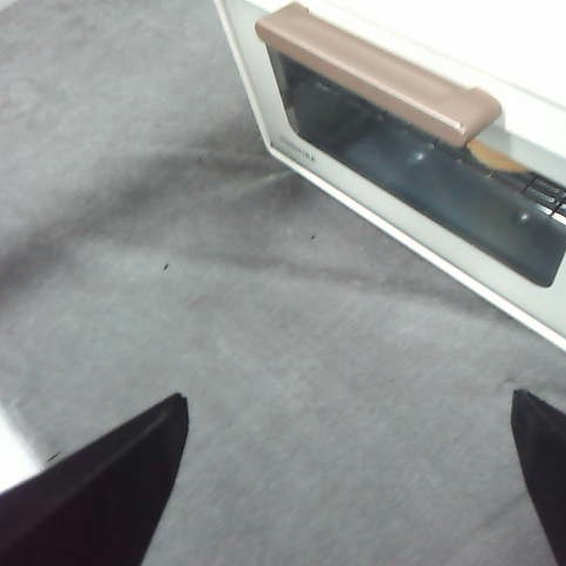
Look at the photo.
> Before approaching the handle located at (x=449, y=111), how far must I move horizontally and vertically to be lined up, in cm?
4.3 cm right / 5.7 cm up
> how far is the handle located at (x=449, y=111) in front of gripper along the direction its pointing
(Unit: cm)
About 13.8 cm
